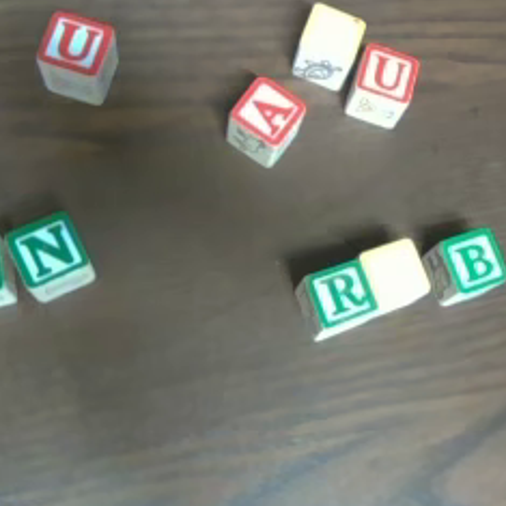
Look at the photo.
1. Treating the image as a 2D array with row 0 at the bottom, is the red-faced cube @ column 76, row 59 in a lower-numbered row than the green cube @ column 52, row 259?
no
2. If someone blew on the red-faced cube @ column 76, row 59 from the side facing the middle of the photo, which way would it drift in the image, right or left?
left
